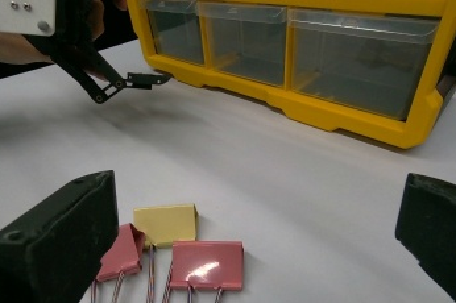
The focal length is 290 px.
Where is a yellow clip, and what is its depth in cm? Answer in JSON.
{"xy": [166, 223], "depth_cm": 19.0}
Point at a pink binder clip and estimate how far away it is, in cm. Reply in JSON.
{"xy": [207, 261], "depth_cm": 16.7}
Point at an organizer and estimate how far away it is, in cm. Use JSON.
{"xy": [342, 61], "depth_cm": 25.2}
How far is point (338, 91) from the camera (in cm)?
26.8
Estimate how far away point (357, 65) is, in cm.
24.4
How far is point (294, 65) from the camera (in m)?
0.285
